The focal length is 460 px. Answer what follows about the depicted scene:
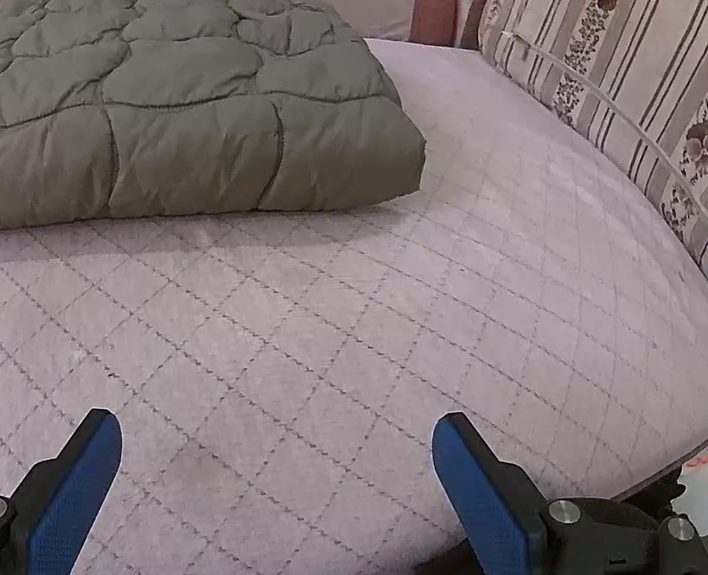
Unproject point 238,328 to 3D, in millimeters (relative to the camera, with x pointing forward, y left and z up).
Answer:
(240, 62, -22)

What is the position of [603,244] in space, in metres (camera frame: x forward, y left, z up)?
(0.383, -0.238, 0.040)

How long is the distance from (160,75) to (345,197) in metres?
0.146

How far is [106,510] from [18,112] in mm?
232

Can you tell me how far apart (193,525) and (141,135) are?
0.208 m

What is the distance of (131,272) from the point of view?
248 mm

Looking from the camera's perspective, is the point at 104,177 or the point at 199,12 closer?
the point at 104,177

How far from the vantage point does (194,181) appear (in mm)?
253

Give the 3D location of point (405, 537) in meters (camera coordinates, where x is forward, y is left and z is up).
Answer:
(0.198, -0.029, -0.121)

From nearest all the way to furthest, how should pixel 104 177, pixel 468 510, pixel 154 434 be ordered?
pixel 468 510, pixel 154 434, pixel 104 177

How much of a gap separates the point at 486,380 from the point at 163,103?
0.249m

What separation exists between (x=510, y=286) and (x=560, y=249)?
85 millimetres

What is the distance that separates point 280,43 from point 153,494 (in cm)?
33.3

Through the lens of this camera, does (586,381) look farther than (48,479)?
Yes

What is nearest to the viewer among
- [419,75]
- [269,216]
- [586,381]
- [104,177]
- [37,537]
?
[37,537]

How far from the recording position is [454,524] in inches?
8.18

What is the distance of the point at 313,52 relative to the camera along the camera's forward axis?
1.066ft

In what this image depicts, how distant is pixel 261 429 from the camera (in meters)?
0.206

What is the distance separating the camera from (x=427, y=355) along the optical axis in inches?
10.17

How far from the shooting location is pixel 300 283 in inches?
10.76

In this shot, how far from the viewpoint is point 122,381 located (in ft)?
0.655

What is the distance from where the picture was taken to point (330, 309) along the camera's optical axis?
265 mm

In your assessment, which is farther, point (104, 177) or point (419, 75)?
point (419, 75)
